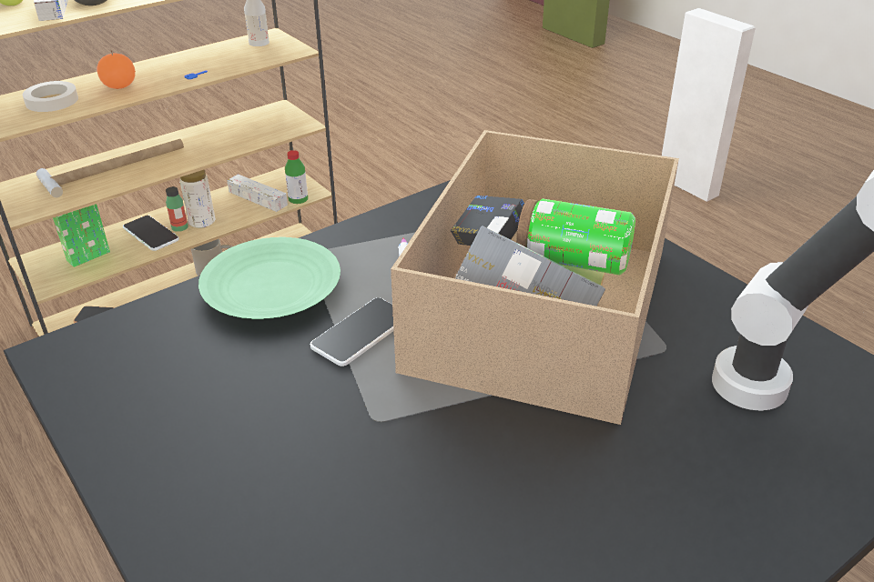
Q: For this image, determine the depth of the jar at (x=577, y=235). Answer in cm.
A: 109 centimetres
Q: Which has the larger distance to the camera, the plate at (x=269, y=277) or pixel (x=810, y=152)?
A: pixel (x=810, y=152)
Q: Let me know the depth of pixel (x=448, y=292). Answer in cm.
A: 104 centimetres
Q: Give an estimate of the distance between the jar at (x=577, y=235) and the box at (x=489, y=216). Answer in cm.
A: 14 centimetres
Q: Range to the box at (x=489, y=216) in cm?
A: 117 centimetres
